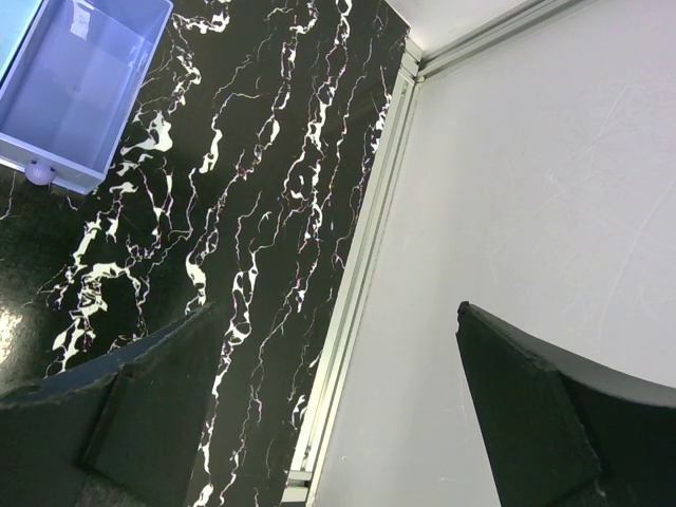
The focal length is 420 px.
| the light blue bin located at (76, 74) offset left or right of the gripper | left by 9.0 in |
| the light blue bin located at (76, 74) approach depth from fingertips | 10.7 in |
